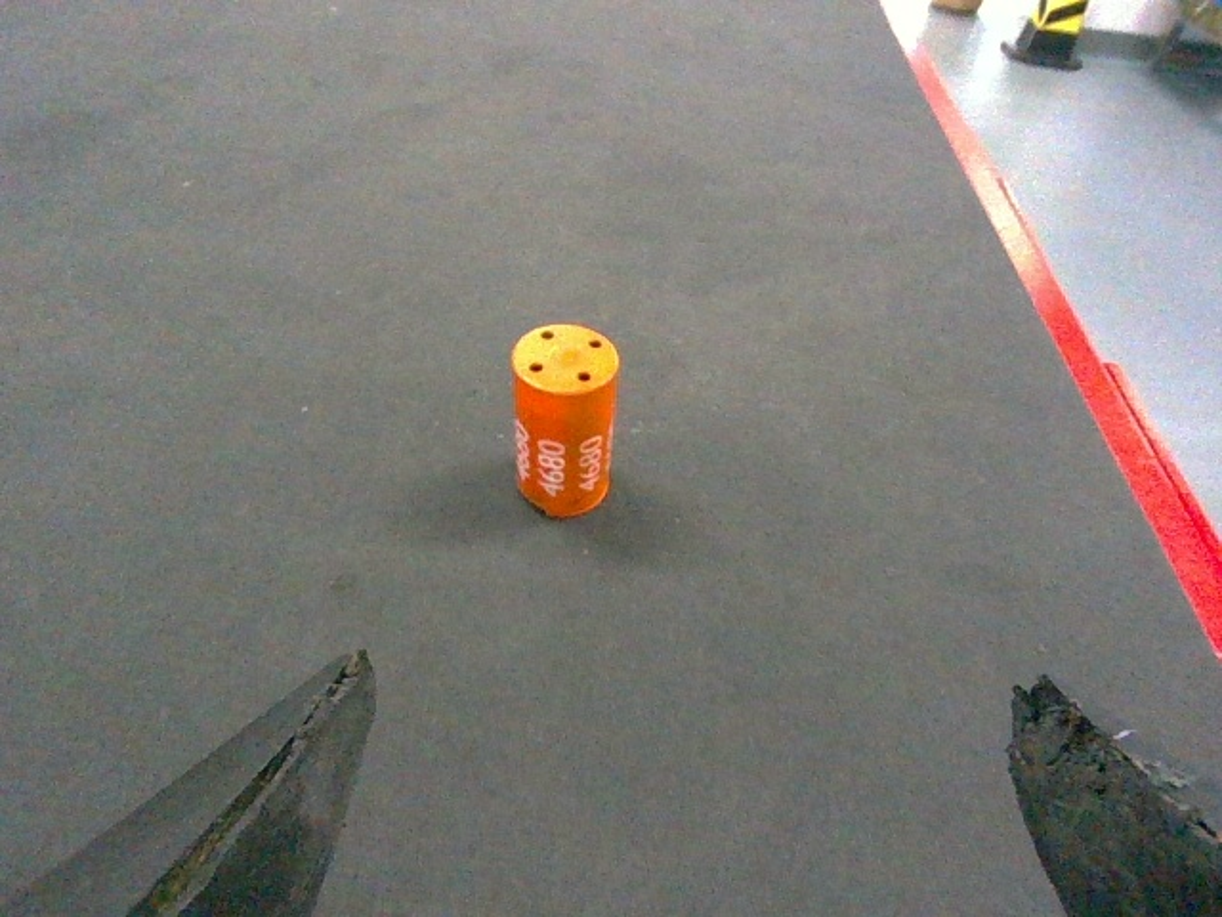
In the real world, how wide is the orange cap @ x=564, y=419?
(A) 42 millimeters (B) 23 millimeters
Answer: (A) 42 millimeters
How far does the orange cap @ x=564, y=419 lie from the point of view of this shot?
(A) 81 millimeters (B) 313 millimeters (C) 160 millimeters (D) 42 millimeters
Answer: (B) 313 millimeters
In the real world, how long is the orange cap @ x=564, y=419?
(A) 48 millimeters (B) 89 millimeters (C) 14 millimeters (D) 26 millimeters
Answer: (B) 89 millimeters
